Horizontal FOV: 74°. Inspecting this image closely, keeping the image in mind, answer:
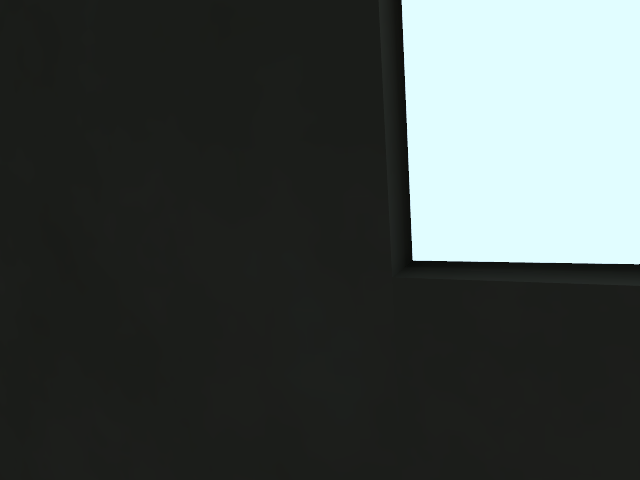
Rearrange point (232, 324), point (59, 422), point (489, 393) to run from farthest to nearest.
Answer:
1. point (59, 422)
2. point (232, 324)
3. point (489, 393)

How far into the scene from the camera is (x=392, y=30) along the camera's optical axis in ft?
0.555

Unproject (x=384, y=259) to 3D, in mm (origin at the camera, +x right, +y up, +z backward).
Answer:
(25, -8, -167)

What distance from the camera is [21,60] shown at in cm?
24.4

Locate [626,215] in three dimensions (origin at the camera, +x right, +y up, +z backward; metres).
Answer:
(0.115, 0.009, -0.159)

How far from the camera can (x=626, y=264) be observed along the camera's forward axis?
0.161 meters

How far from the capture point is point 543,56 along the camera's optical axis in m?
0.163

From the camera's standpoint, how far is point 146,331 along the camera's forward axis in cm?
23.3

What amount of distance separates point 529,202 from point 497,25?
7.1 centimetres

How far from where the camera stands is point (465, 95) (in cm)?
17.7

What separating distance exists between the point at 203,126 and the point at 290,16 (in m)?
0.062

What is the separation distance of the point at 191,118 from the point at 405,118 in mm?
98

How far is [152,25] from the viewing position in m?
0.199

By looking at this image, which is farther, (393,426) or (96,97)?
(96,97)

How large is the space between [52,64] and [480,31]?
22.1cm

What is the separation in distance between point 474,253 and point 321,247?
6.7 cm

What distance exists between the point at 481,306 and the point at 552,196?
5.5cm

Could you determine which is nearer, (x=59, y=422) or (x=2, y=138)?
(x=2, y=138)

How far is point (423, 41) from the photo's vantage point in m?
0.181

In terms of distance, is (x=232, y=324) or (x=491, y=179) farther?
(x=232, y=324)

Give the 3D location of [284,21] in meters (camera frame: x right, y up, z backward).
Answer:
(-0.014, 0.088, -0.170)

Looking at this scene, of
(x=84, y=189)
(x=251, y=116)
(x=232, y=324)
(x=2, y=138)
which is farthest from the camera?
(x=2, y=138)

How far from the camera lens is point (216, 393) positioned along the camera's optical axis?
0.713ft
